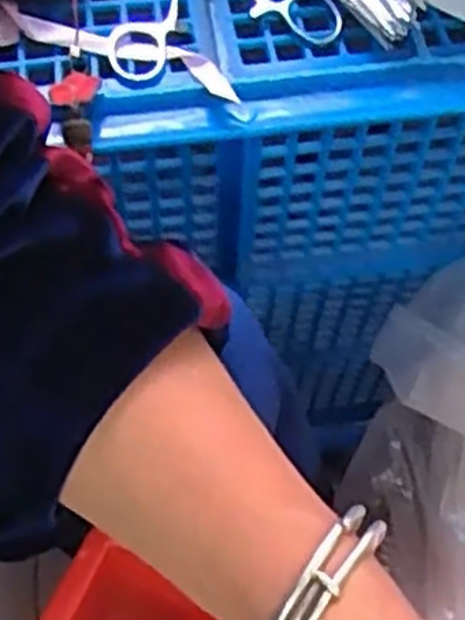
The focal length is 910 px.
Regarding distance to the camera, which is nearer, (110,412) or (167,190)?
(110,412)

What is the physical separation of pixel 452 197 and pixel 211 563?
0.293 meters

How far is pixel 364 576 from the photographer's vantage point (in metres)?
0.276

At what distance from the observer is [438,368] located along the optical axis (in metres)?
0.485

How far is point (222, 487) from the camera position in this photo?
0.290 meters

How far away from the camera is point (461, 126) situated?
1.486ft

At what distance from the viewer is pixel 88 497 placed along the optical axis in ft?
1.041

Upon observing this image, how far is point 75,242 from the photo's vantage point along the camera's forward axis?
32.1 cm

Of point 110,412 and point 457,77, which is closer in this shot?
point 110,412

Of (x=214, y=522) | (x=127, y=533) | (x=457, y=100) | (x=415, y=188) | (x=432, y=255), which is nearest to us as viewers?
(x=214, y=522)

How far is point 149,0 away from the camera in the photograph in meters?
0.435

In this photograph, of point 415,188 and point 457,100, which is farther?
point 415,188

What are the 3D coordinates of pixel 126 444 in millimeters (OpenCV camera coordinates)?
(-34, 43, 298)

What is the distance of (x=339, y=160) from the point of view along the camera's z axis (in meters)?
0.462

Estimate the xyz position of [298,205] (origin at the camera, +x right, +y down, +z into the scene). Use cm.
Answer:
(3.6, -5.6, 49.1)

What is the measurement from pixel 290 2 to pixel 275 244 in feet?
0.451

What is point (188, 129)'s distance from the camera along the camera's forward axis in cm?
40.9

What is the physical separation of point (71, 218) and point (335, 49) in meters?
0.174

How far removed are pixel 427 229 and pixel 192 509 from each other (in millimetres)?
297

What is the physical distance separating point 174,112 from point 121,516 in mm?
184

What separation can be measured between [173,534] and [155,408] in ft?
0.133

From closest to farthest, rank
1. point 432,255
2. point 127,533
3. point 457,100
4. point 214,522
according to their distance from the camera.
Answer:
1. point 214,522
2. point 127,533
3. point 457,100
4. point 432,255

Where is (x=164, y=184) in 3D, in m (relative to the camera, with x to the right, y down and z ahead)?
(-0.034, -0.063, 0.455)
